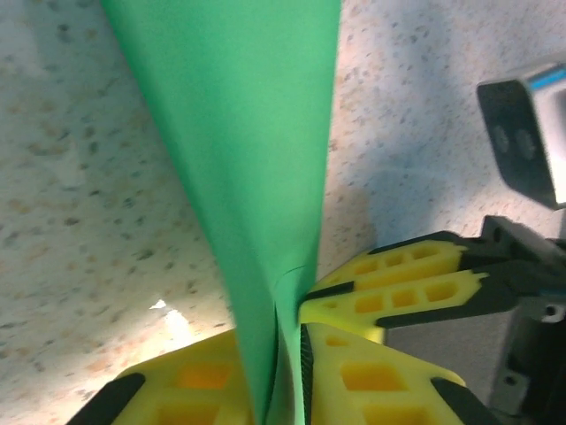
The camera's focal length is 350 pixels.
Camera-to-paper at (248, 133) range?
10.7 cm

How far from the camera would you say the surface at (241, 101) is?
10.3 cm

camera to the surface at (551, 354) distance pls
10.4 cm

Give me the depth of the surface at (348, 284).
13.3 cm

Determine the distance from the surface at (548, 336) to the paper at (248, 133).
11.1 cm

Tell me how far into the scene the surface at (474, 220) sits, measured from the camera.
22.9 cm

Which of these two is further from the camera: the surface at (34, 128), the surface at (548, 336)?
the surface at (548, 336)

